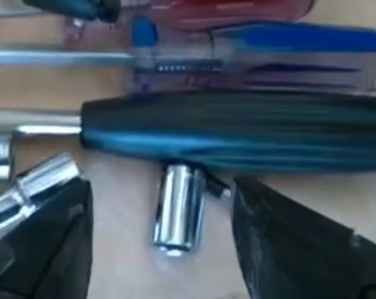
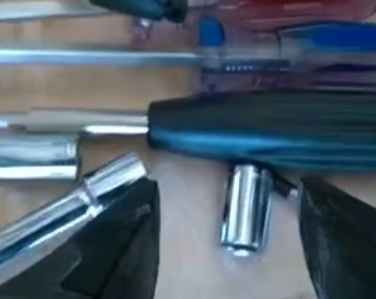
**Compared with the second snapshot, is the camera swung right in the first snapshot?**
Yes.

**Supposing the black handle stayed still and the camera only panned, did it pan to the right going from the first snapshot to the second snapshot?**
No.

